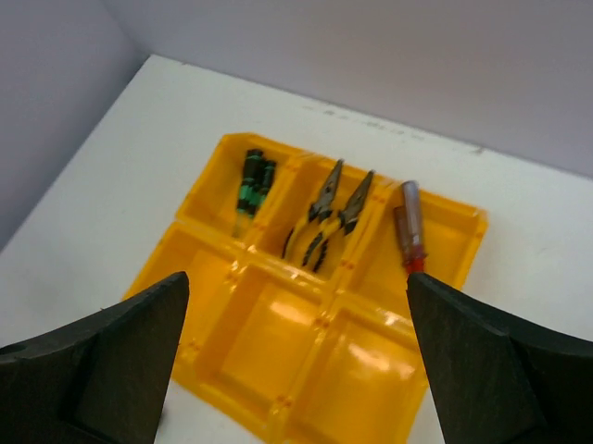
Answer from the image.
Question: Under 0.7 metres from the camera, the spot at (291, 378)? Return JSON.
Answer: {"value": true}

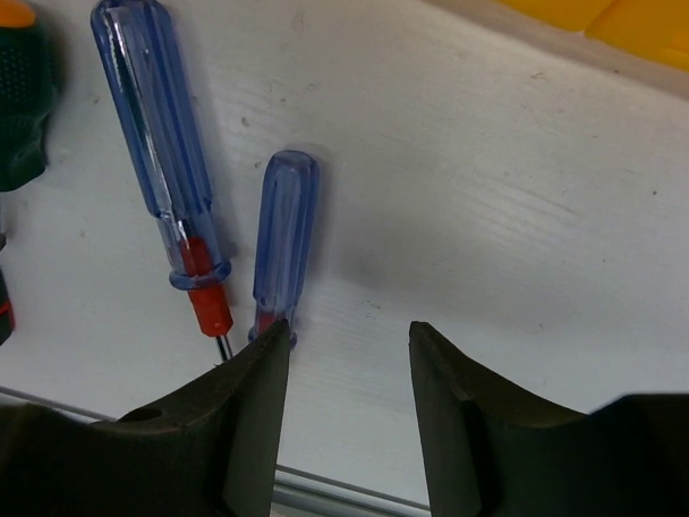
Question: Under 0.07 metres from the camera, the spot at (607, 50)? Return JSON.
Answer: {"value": false}

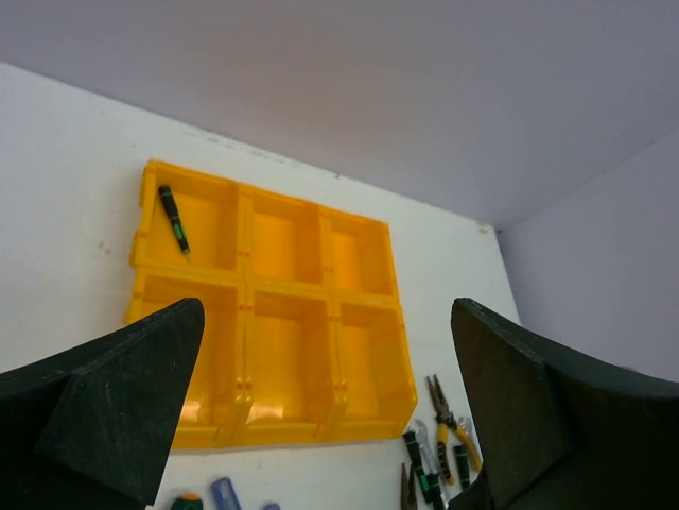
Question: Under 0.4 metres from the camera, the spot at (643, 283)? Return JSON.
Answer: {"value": false}

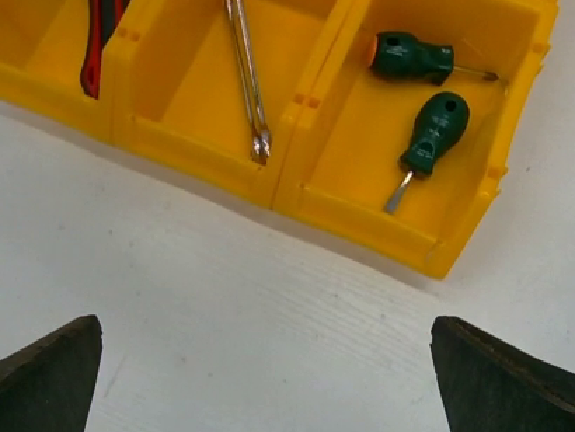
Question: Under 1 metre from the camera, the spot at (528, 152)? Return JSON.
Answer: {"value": true}

